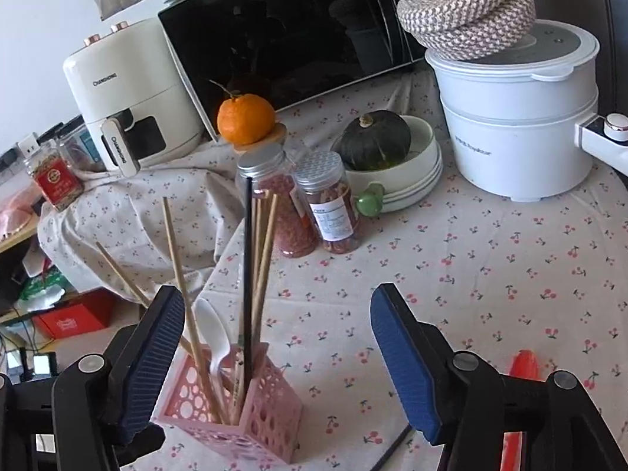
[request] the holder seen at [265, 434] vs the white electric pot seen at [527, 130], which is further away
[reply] The farther one is the white electric pot.
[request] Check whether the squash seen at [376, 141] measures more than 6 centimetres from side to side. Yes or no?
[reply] yes
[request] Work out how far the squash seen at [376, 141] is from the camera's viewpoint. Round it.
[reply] Depth: 0.45 metres.
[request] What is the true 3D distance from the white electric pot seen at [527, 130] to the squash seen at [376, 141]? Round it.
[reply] Around 0.19 metres.
